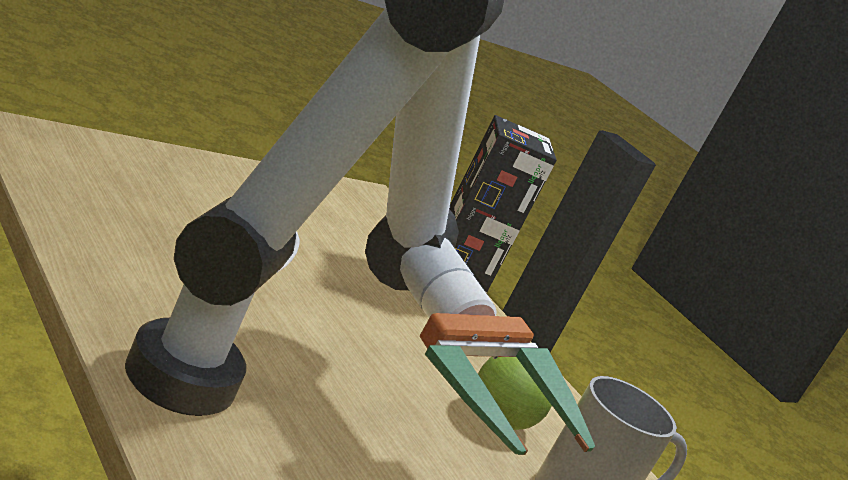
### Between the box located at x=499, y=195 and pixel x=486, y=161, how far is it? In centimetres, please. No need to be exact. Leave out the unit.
4

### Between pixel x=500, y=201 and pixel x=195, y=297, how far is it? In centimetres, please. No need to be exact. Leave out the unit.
45

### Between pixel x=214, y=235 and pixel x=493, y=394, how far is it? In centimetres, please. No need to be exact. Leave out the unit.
34

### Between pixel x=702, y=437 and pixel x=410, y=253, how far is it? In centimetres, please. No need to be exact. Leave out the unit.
217

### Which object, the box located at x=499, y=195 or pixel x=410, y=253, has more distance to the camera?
box located at x=499, y=195

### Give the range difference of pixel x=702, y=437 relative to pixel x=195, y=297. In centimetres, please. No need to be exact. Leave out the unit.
210

